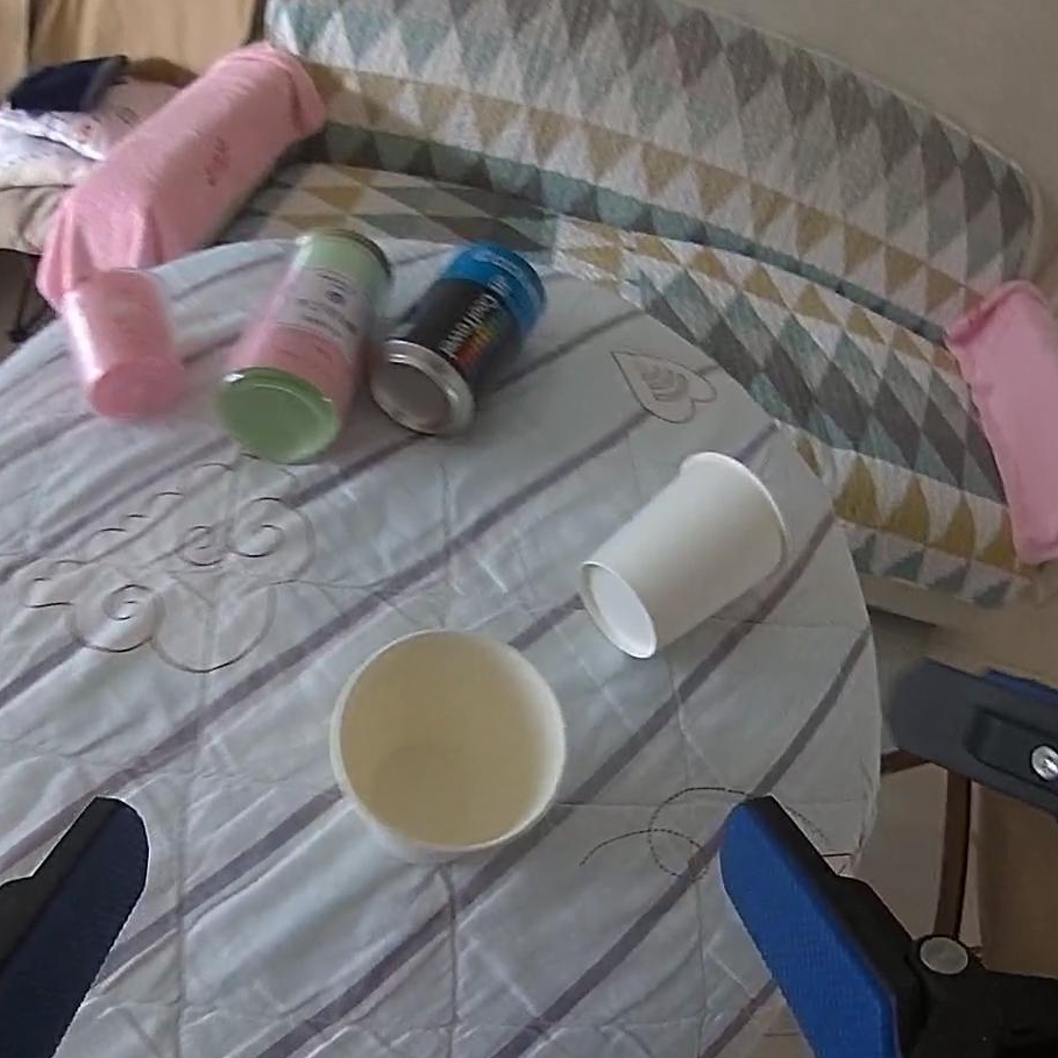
Q1. How distant is the blue-black can near (441, 356) from the pink cup near (130, 371)?
(A) 16.4cm
(B) 34.3cm
A1. A

Q2. What's the blue-black can's width?
(A) 5.8cm
(B) 9.7cm
A2. A

Q3. Range to the blue-black can?
(A) 48.6cm
(B) 68.3cm
(C) 24.7cm
(D) 34.6cm
A3. D

